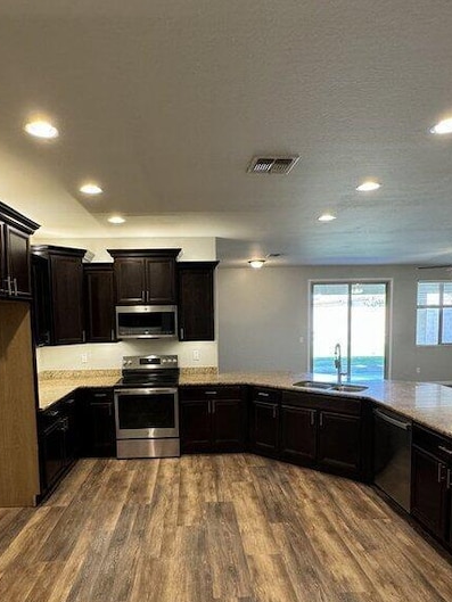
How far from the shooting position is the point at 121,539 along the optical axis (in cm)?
279

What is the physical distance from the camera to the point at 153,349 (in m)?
5.25

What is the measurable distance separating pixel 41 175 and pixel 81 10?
5.71ft

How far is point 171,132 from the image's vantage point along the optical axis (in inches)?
91.7

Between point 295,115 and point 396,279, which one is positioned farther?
point 396,279

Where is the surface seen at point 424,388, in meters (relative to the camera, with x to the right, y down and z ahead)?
(1.98, 0.91, 4.09)

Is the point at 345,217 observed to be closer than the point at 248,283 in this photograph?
Yes

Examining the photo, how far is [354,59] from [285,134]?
671mm

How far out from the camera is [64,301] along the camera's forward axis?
462cm

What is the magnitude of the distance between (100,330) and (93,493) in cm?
202

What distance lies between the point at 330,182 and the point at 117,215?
2.07m

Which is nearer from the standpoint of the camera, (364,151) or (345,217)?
(364,151)

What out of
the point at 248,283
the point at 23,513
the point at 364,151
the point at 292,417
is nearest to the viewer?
the point at 364,151

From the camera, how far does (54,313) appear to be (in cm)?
444

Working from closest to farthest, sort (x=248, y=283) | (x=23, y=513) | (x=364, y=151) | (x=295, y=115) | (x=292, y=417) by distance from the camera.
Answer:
(x=295, y=115) → (x=364, y=151) → (x=23, y=513) → (x=292, y=417) → (x=248, y=283)

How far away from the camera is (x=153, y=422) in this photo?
15.1 ft

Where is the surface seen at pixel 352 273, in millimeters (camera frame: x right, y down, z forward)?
(2758, -521, 9206)

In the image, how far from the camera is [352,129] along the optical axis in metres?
2.37

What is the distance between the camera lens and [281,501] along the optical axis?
346 cm

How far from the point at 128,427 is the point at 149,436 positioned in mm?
281

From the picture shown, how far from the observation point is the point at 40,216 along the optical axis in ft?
13.7

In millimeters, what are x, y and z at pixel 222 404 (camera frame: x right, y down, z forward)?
(-51, 1286, 4766)

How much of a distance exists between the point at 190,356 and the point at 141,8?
4216mm
